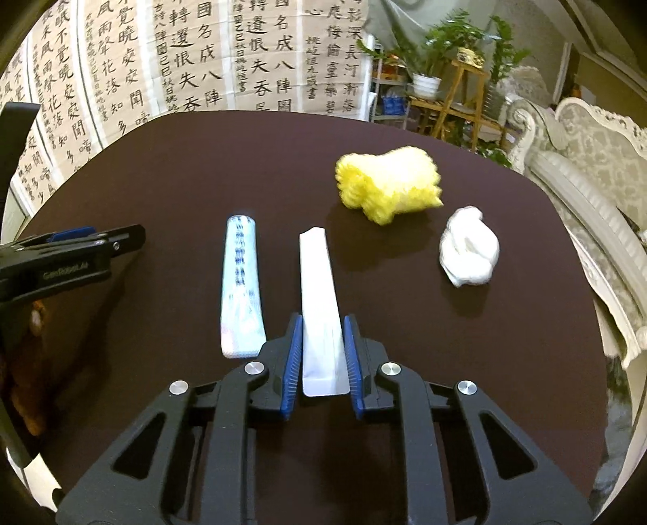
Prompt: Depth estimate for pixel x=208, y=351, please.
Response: ~117 mm

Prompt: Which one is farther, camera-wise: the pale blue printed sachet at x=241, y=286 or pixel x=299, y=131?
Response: pixel x=299, y=131

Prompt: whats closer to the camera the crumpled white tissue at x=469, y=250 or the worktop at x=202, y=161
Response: the crumpled white tissue

